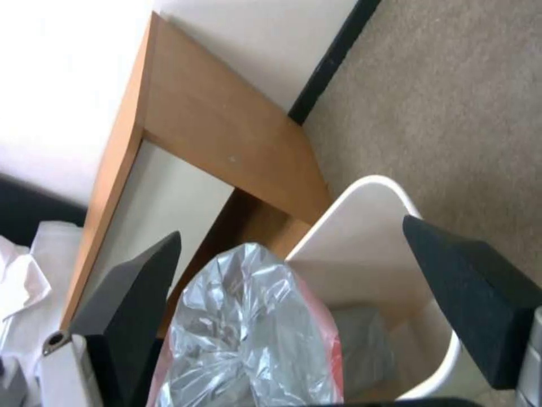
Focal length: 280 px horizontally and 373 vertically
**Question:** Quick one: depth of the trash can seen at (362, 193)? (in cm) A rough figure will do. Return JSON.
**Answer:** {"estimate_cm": 27}

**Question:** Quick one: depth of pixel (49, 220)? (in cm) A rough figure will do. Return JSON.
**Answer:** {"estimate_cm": 73}

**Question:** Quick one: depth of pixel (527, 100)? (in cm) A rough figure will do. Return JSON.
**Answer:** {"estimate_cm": 42}

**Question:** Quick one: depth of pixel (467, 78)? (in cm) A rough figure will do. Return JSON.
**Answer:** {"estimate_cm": 49}

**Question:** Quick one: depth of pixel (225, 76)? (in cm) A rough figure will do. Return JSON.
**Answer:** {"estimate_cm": 64}

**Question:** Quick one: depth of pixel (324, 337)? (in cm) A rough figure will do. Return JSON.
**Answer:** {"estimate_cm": 25}

